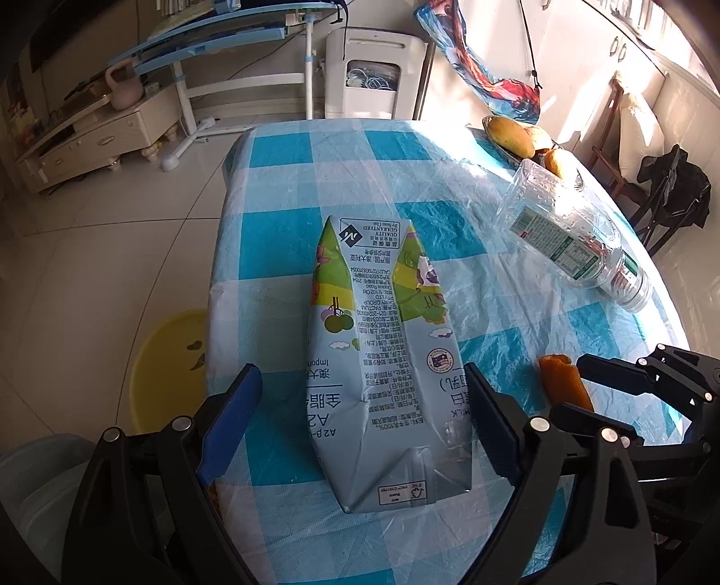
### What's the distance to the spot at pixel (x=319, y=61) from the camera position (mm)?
About 795 millimetres.

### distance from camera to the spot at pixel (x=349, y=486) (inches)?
About 3.1 inches.

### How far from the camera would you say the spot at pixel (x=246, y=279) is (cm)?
About 15.4 centimetres.

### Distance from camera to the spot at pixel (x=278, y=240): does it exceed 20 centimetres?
No.

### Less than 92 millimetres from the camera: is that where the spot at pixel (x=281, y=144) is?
No.

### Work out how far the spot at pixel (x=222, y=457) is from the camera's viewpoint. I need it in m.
About 0.069 metres.

